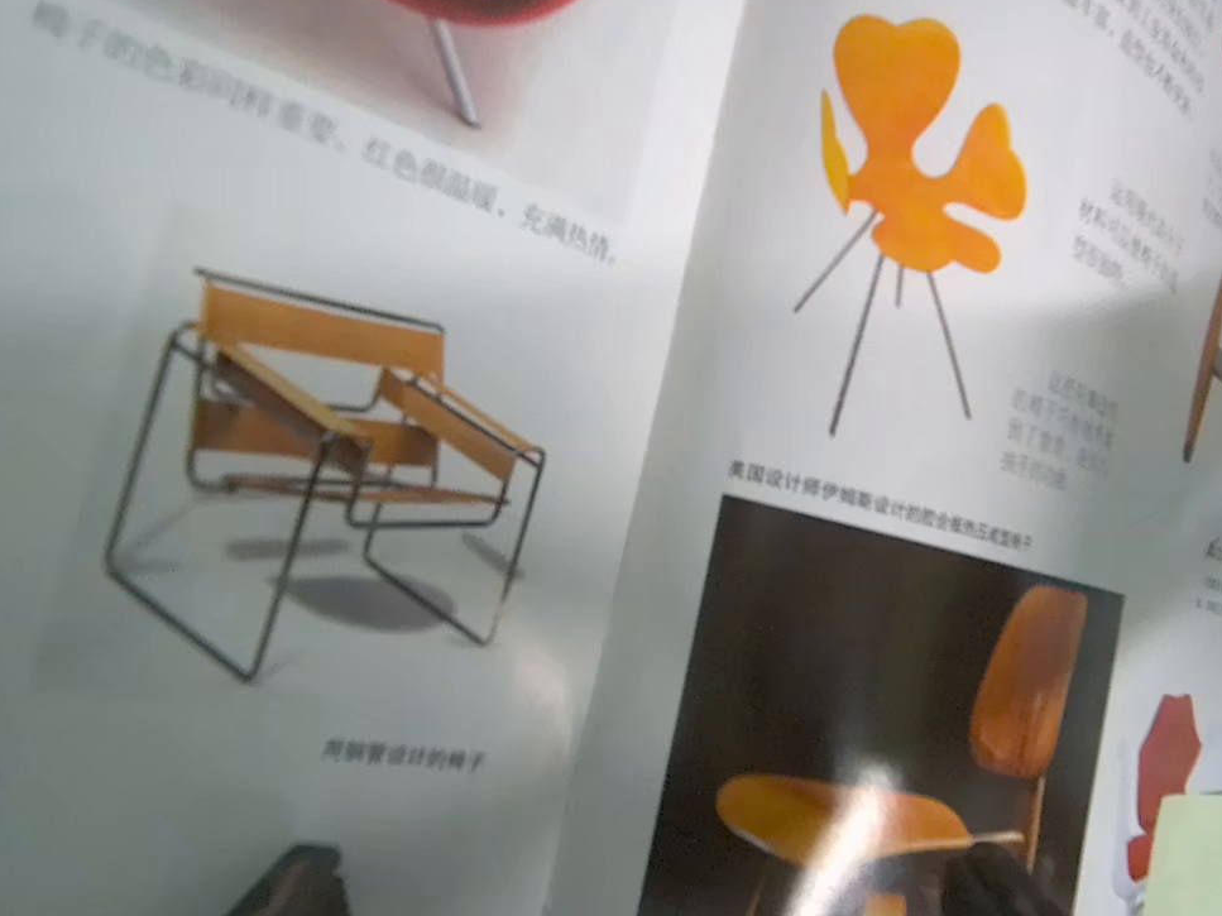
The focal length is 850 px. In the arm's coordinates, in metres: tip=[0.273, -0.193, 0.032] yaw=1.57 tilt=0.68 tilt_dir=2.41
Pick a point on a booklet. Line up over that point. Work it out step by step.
Booklet: pixel (403, 250)
Where the gripper would land: (575, 810)
Gap right in the picture ≈ -0.022 m
Gap up in the picture ≈ 0.067 m
Picture right, in the arm's axes = (cos(yaw), sin(yaw)) = (cos(1.57), sin(1.57)) = (0.001, 1.000)
Picture up, in the arm's axes = (-sin(yaw), cos(yaw)) = (-1.000, 0.001)
Move = gap right × picture right + gap up × picture up = -0.022 × (0.001, 1.000) + 0.067 × (-1.000, 0.001) = (-0.067, -0.022) m
Target = tip + move = (0.273, -0.193) + (-0.067, -0.022) = (0.206, -0.215) m
Length of the move = √((-0.067)² + (-0.022)²) = 0.071 m
Already lined up (within 0.02 m)? 0.071 ≥ 0.02, so no
